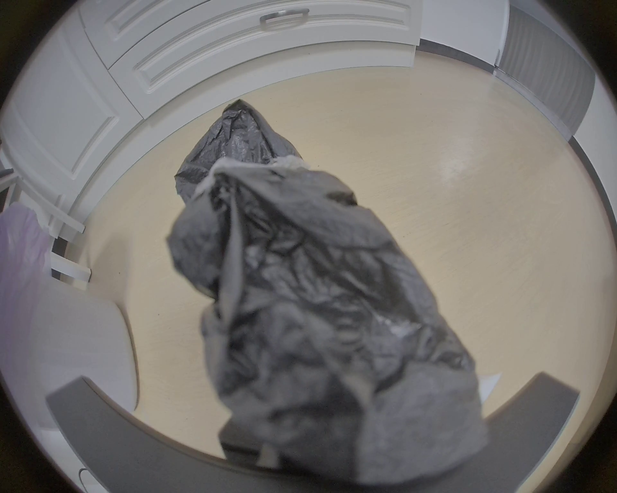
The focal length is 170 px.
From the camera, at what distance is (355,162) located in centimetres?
16.8

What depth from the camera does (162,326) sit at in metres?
0.133

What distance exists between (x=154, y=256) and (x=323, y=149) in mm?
253

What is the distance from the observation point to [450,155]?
0.158 m

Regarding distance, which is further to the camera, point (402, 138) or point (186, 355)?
point (402, 138)

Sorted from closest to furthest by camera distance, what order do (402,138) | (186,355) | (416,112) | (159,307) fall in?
(186,355) < (159,307) < (402,138) < (416,112)

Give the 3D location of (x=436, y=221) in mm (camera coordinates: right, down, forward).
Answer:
(120, -23, 131)

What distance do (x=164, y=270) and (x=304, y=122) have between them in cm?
27.5

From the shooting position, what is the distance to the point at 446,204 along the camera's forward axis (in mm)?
135

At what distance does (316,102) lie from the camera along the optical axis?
0.772 ft

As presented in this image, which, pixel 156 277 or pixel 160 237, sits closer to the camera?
pixel 156 277

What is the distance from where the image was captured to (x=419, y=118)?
190mm

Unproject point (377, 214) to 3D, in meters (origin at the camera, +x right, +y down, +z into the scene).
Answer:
(0.063, -0.029, 0.143)

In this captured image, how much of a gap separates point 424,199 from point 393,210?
0.039 metres

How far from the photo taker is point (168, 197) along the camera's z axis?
20.4 centimetres

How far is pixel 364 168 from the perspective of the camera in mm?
163

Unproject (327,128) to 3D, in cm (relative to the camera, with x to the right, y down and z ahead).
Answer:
(2.7, -16.1, 19.8)

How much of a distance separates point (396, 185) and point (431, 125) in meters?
0.165

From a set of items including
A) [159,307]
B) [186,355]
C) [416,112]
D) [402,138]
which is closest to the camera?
[186,355]

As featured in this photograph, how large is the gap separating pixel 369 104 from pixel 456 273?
0.280 metres

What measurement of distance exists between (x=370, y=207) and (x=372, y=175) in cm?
4.1

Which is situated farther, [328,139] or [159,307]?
[328,139]

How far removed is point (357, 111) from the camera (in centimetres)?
20.9
